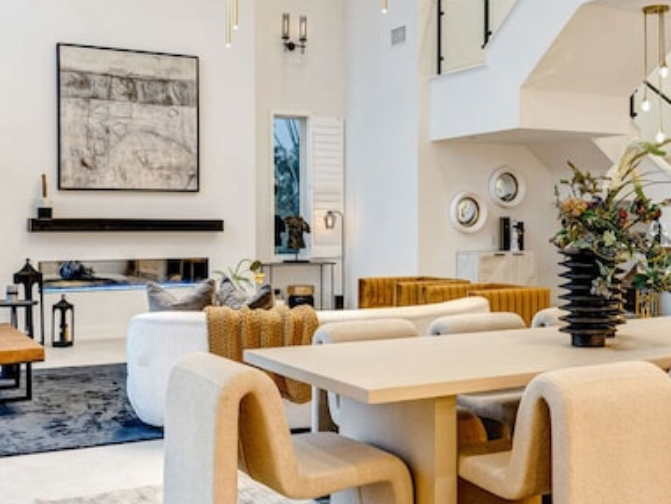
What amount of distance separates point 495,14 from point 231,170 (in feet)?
11.6

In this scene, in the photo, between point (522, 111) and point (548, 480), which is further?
point (522, 111)

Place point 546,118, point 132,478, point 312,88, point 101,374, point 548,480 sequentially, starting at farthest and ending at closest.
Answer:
1. point 312,88
2. point 546,118
3. point 101,374
4. point 132,478
5. point 548,480

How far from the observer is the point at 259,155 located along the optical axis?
11118mm

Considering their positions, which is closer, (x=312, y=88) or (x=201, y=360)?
(x=201, y=360)

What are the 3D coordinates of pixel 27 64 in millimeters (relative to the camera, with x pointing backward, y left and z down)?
(-9216, 3250, -1984)

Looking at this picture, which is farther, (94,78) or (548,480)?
(94,78)

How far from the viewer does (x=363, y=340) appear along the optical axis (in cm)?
384

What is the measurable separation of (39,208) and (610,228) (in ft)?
23.7

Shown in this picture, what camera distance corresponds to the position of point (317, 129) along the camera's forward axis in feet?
37.2

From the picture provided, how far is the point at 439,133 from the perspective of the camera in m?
10.0

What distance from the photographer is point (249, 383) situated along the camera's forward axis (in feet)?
8.40

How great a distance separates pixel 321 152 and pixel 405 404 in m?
8.65

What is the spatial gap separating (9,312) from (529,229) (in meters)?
6.25

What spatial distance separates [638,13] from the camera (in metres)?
7.42

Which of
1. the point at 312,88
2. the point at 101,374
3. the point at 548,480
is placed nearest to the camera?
the point at 548,480

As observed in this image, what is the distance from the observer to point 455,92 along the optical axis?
9638mm

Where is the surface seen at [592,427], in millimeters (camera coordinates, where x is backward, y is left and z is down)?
(-2514, -757, 516)

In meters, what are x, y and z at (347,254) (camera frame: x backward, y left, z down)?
(-11.46, -0.17, 0.03)

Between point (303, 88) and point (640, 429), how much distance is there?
918cm

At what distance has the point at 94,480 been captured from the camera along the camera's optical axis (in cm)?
444

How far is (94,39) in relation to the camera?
31.3ft

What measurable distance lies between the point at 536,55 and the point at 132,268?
500cm
